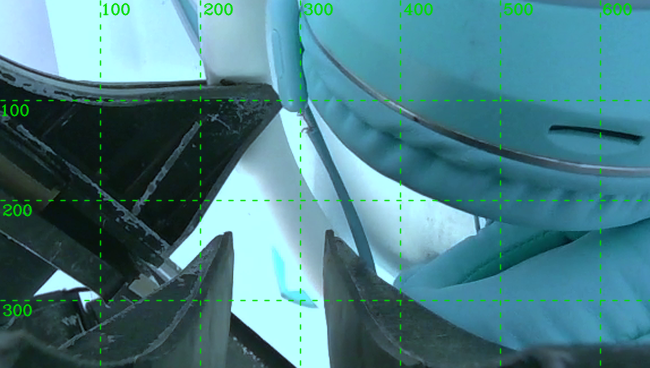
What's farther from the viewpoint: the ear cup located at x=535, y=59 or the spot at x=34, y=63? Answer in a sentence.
Checking the ear cup located at x=535, y=59 against the spot at x=34, y=63, the farther from the camera turns out to be the spot at x=34, y=63.
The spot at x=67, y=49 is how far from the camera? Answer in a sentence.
Measured from the camera, the spot at x=67, y=49 is 51.8cm away.
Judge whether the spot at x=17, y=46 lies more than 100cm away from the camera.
no
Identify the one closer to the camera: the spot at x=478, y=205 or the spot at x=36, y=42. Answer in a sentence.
Between the spot at x=478, y=205 and the spot at x=36, y=42, the one closer to the camera is the spot at x=478, y=205.
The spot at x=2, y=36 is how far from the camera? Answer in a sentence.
From the viewpoint of this photo, the spot at x=2, y=36 is 57.4cm away.
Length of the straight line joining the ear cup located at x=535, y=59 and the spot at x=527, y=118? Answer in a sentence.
Taking depth into account, the ear cup located at x=535, y=59 and the spot at x=527, y=118 are 0.9cm apart.
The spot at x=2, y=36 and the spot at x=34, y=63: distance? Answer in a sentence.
Measured point to point, the spot at x=2, y=36 and the spot at x=34, y=63 are 4.7cm apart.
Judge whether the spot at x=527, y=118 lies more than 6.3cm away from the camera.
yes
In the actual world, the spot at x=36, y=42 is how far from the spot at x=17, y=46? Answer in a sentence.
The direct distance between the spot at x=36, y=42 and the spot at x=17, y=46 works out to 2.4cm.
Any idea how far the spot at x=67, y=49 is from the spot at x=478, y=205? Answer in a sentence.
The direct distance between the spot at x=67, y=49 and the spot at x=478, y=205 works out to 55.0cm.
